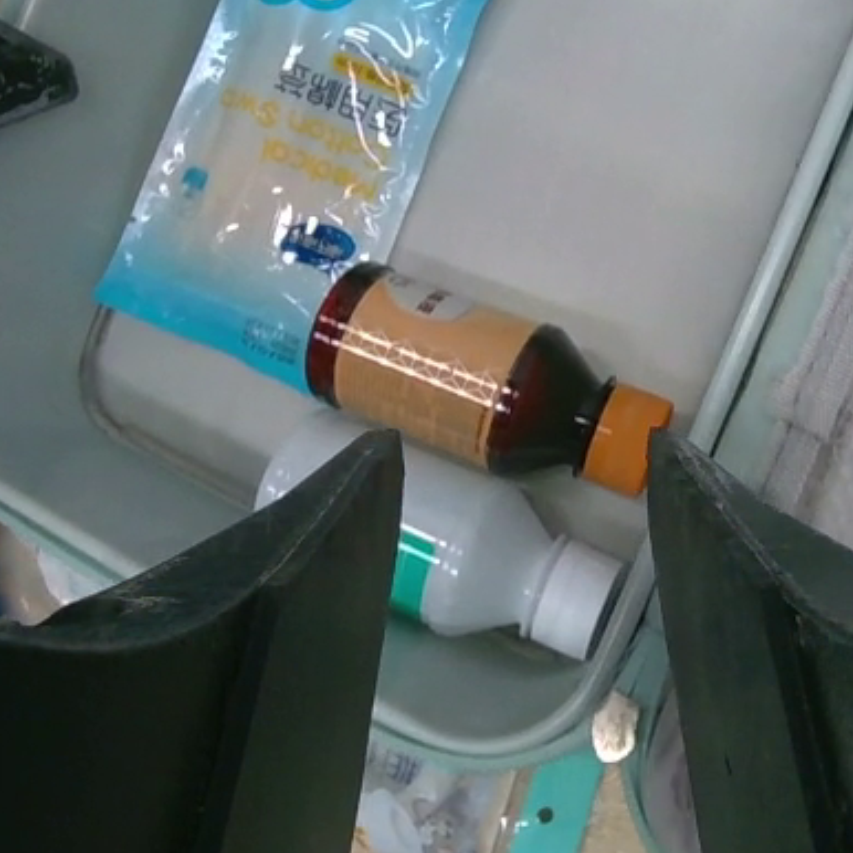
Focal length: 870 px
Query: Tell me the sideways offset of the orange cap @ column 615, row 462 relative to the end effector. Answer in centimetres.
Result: 2.4 right
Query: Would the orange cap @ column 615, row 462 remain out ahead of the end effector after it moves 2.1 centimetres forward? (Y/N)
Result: Y
